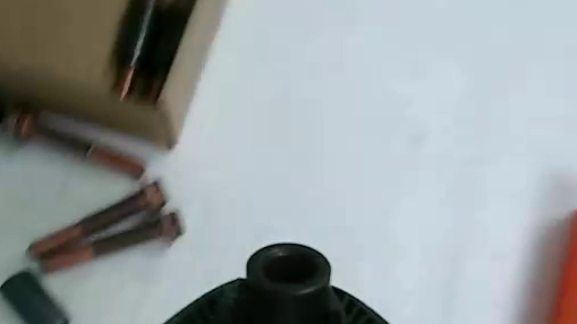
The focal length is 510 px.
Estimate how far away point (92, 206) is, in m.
0.28
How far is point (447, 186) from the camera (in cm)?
30.6
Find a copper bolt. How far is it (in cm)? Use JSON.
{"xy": [27, 129], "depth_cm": 27.0}
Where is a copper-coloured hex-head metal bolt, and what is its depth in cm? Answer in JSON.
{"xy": [149, 197], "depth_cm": 27.0}
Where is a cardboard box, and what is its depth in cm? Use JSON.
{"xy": [23, 24], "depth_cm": 29.0}
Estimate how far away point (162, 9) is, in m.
0.29
